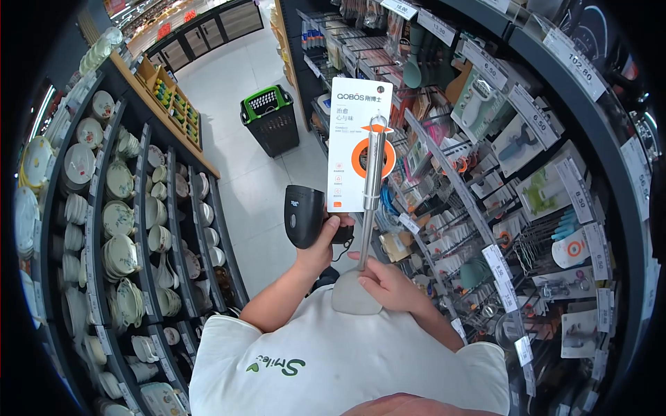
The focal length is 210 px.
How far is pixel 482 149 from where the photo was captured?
22.30 inches

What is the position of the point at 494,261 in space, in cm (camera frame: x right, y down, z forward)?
(34.8, 11.8, 38.3)

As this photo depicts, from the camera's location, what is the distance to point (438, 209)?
87.8 centimetres

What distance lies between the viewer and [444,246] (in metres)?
0.835

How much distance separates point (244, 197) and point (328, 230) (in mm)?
1587

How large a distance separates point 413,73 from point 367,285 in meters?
0.562

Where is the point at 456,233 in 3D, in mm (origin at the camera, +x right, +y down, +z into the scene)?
(512, 108, 850)

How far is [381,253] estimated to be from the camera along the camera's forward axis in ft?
4.652

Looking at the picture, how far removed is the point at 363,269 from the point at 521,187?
42.2 cm

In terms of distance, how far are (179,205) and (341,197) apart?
1536mm

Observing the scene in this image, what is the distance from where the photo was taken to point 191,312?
2.558ft

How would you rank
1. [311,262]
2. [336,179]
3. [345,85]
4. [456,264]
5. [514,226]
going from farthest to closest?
[456,264], [514,226], [311,262], [336,179], [345,85]

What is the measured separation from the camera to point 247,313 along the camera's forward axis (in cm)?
37.1

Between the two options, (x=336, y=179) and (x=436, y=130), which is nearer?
(x=336, y=179)

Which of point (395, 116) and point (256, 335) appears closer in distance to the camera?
point (256, 335)

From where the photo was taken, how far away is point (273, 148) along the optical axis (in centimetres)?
171.4

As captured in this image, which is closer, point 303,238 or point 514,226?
point 303,238

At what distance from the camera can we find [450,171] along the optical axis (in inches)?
18.03

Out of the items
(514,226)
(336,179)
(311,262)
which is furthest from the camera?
(514,226)

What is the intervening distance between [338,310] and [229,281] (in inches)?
50.27

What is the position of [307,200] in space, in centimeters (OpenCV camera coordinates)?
(-4.6, -1.3, 28.9)

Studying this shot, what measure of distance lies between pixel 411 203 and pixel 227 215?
1487mm

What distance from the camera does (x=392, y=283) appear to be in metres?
0.344
